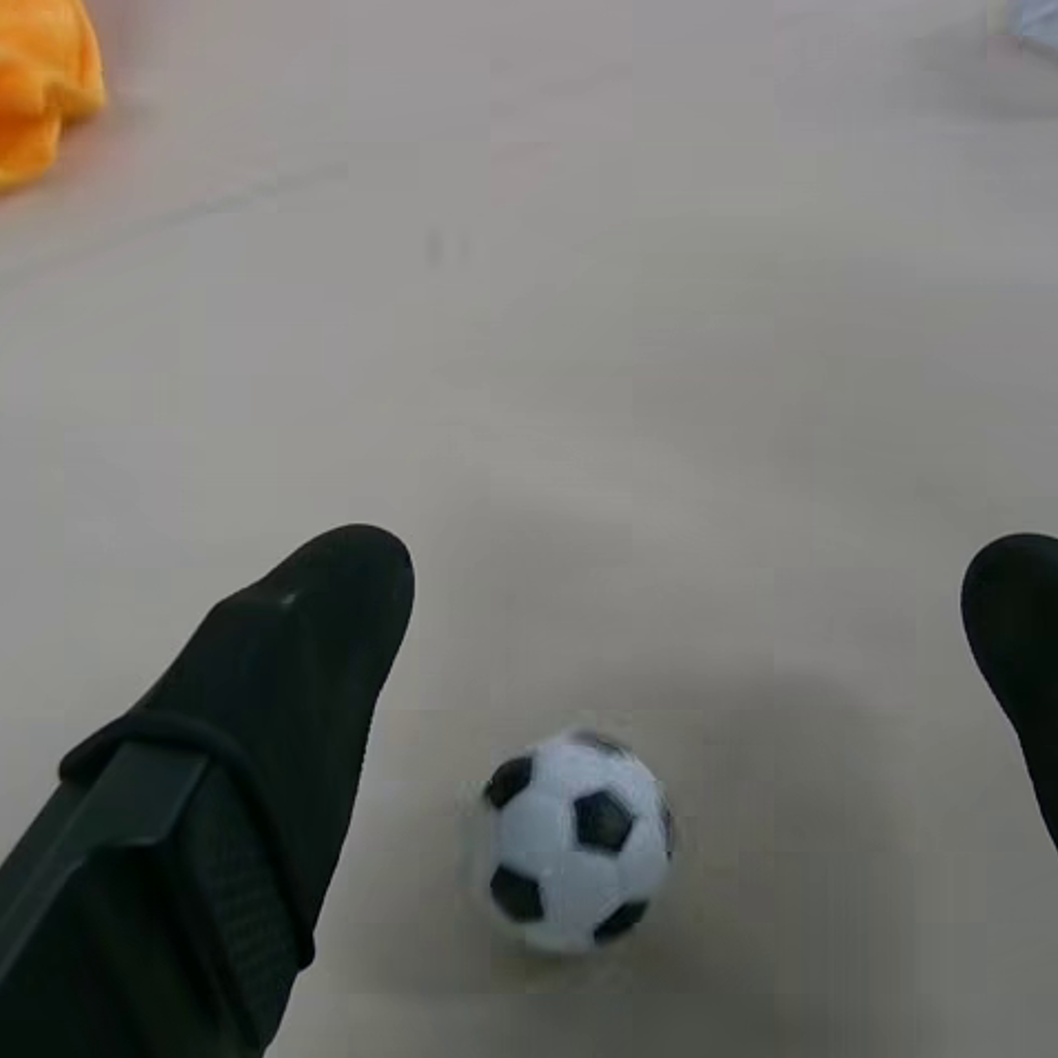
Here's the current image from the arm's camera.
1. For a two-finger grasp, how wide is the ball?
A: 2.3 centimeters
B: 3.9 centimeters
A: 2.3 centimeters
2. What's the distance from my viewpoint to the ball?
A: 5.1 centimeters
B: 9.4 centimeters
B: 9.4 centimeters
